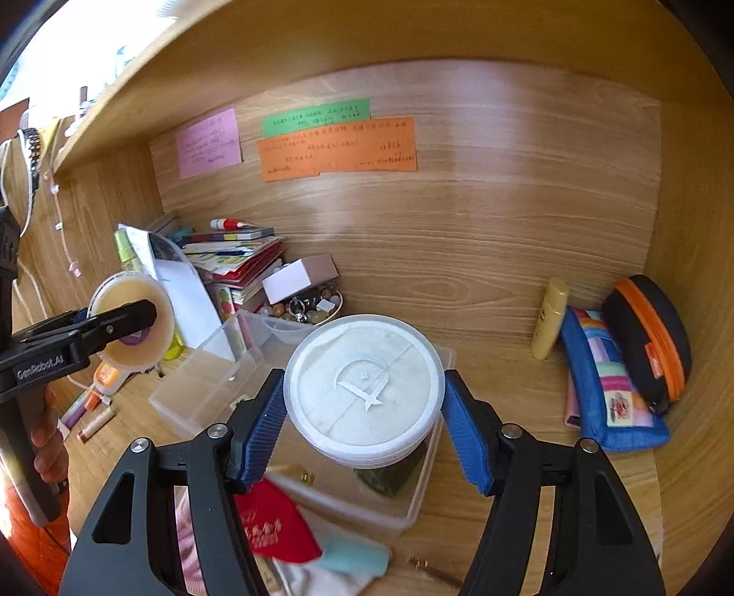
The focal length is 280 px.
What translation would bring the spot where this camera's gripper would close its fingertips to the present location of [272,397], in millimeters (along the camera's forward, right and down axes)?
(-33, -34, -3)

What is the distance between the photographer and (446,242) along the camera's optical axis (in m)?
0.32

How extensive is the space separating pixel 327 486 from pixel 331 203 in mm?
316

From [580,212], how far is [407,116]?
0.22 metres

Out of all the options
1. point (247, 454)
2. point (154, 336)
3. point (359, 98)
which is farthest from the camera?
point (359, 98)

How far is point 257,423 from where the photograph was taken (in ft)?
0.26

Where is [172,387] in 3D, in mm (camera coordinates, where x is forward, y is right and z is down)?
(235, -194, 84)

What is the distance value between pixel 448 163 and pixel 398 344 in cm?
24.3

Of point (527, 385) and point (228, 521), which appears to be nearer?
point (228, 521)

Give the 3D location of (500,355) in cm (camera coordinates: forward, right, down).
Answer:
(32.5, 17.4, 6.3)

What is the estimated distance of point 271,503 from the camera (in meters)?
0.14

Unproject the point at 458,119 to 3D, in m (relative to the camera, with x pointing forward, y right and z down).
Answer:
(0.240, 0.101, -0.196)

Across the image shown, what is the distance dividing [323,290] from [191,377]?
0.652ft

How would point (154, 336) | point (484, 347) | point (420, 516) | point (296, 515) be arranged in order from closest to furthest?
point (296, 515) < point (154, 336) < point (420, 516) < point (484, 347)

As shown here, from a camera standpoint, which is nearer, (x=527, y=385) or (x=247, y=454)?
(x=247, y=454)

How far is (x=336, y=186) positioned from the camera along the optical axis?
327mm

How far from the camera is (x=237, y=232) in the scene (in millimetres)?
356

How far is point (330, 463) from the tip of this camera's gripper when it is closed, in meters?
0.15

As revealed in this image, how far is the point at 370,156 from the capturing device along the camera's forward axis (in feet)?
0.96

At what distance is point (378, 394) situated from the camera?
10.4 centimetres

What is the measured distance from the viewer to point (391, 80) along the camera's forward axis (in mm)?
233

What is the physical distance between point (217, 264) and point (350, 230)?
6.73 inches

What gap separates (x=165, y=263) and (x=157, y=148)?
0.845 feet

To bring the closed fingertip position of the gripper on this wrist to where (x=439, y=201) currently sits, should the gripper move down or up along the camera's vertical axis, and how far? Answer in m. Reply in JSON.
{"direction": "up", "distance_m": 0.155}

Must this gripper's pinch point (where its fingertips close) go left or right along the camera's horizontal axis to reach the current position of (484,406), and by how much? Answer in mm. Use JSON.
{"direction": "right", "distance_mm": 40}

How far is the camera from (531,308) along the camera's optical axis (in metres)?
0.33
